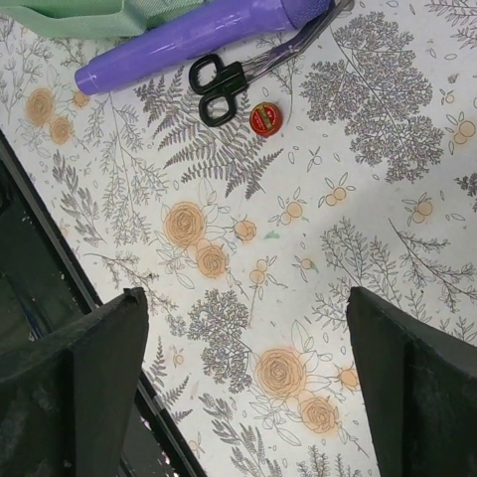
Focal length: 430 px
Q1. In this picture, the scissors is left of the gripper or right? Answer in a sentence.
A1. I'd say left.

